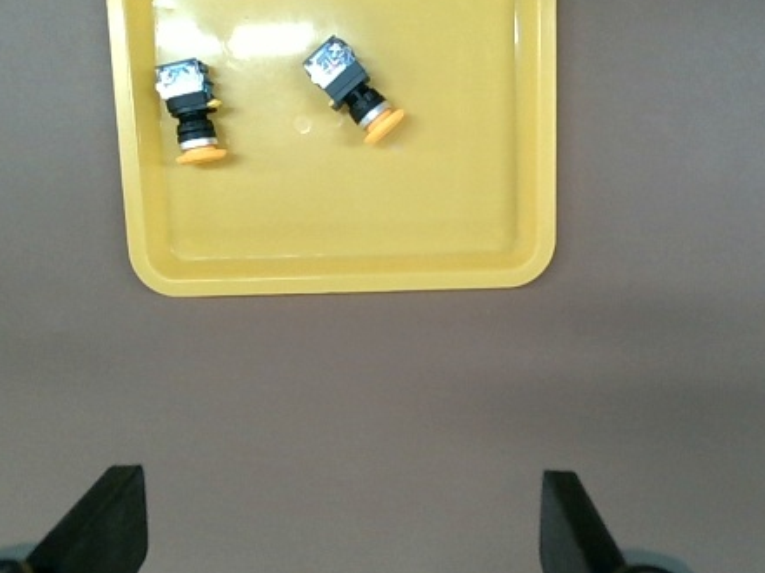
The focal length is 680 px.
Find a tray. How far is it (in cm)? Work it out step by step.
Location: (442, 207)
Endpoints: (119, 122), (553, 108)
Size in pixels = sqrt((553 - 119)^2 + (122 - 108)^2) = 434 px
Physical size: about 33.3 cm
Depth = focal length * physical size / size in pixels = 680 * 33.3 / 434 = 52.2 cm
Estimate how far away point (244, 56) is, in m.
0.53
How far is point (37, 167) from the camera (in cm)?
54.6
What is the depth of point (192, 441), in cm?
57.8
